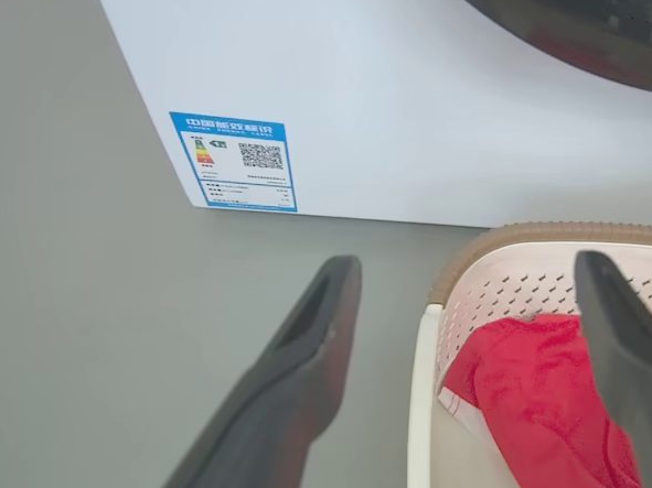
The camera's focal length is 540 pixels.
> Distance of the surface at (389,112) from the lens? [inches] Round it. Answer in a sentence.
From where the picture was taken, the surface at (389,112) is about 14 inches away.
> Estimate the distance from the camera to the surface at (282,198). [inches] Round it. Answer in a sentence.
The surface at (282,198) appears at a camera distance of 19 inches.
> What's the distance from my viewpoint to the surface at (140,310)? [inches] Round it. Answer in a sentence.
Measured from the camera, the surface at (140,310) is 19 inches away.
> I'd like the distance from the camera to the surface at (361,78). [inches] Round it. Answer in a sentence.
The surface at (361,78) has a depth from the camera of 13 inches.
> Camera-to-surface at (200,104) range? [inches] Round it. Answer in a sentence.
The surface at (200,104) lies at roughly 15 inches from the camera.
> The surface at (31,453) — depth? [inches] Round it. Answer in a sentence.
The estimated depth of the surface at (31,453) from the camera is 17 inches.
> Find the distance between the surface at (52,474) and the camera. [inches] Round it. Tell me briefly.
The surface at (52,474) sits 17 inches from the camera.
